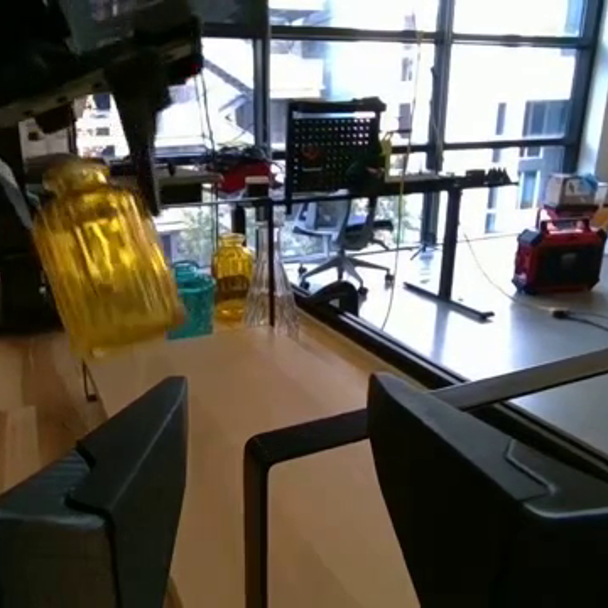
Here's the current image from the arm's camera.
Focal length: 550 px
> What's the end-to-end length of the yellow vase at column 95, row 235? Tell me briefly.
Roughly 9.9 centimeters at its longest.
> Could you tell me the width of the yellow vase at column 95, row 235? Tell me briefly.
Approximately 5.8 centimeters.
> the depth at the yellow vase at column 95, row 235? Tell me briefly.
It's roughly 27.0 centimeters from the lens.
